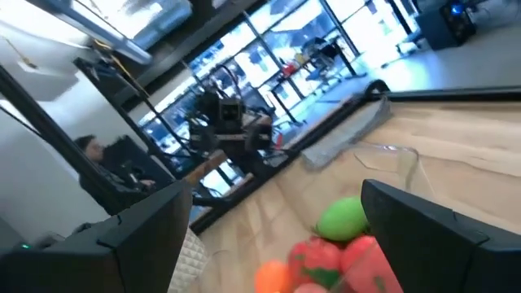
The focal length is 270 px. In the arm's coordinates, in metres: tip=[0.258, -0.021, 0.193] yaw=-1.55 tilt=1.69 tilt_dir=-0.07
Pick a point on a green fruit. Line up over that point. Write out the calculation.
Green fruit: at (343, 222)
Spot straight below the gripper: below the image
Error right in the image ~ 0.003 m
Error up in the image ~ 0.181 m
Image right, in the arm's axes = (cos(yaw), sin(yaw)) = (cos(-1.55), sin(-1.55)) = (0.021, -1.000)
Image up, in the arm's axes = (-sin(yaw), cos(yaw)) = (1.000, 0.021)
Move = error right * image right + error up * image up = 0.003 * (0.021, -1.000) + 0.181 * (1.000, 0.021) = (0.181, 0.001) m
Target = tip + move = (0.258, -0.021) + (0.181, 0.001) = (0.439, -0.020) m
Length of the move = sqrt(0.181**2 + 0.001**2) = 0.181 m
Already lined up (within 0.02 m)? 0.181 >= 0.02, so no
